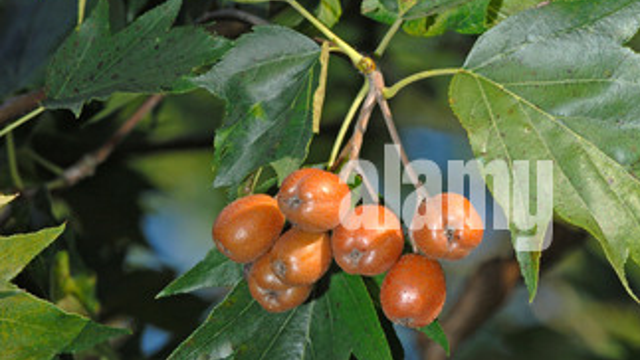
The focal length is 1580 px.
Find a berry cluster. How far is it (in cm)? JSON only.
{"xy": [347, 242], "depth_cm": 30.3}
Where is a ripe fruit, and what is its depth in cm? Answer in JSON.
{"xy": [413, 291], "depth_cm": 30.4}
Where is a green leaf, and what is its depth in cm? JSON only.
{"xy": [597, 131], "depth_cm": 30.9}
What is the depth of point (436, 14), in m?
0.324
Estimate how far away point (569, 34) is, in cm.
31.2
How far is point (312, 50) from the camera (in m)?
0.320
